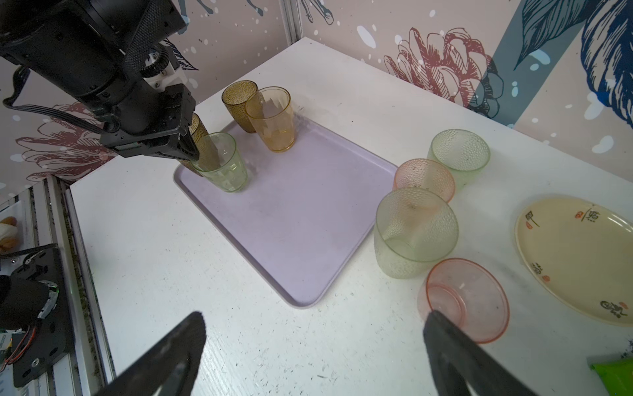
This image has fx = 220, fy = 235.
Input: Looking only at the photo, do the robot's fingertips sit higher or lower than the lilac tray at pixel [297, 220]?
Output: lower
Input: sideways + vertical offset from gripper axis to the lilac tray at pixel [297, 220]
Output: 1.0 inches to the left, 4.6 inches down
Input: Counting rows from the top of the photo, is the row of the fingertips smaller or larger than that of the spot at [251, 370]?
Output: smaller
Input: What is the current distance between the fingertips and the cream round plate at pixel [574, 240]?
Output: 16.0 inches
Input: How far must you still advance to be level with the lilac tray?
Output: 9.9 inches
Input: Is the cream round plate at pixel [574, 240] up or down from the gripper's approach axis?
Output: down
